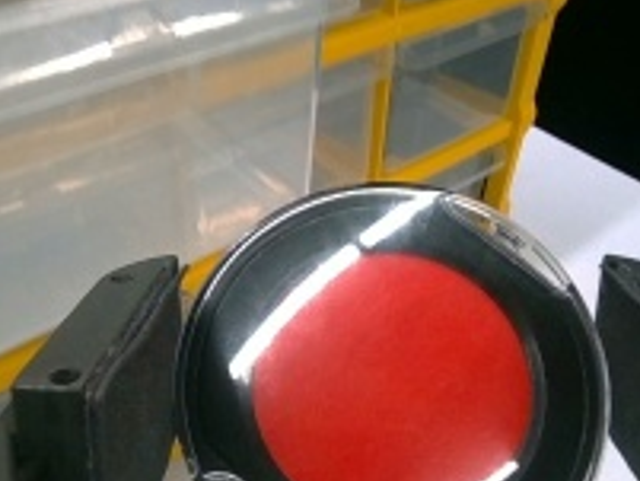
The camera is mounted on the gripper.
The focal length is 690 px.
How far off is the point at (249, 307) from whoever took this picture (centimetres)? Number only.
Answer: 8.8
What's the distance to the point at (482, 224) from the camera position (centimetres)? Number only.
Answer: 9.2
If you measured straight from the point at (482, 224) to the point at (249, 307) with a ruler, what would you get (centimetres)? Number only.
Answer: 3.2
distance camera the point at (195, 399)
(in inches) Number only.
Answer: 3.3
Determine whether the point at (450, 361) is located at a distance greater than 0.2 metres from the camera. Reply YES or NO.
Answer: NO
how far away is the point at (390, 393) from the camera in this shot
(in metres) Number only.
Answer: 0.082
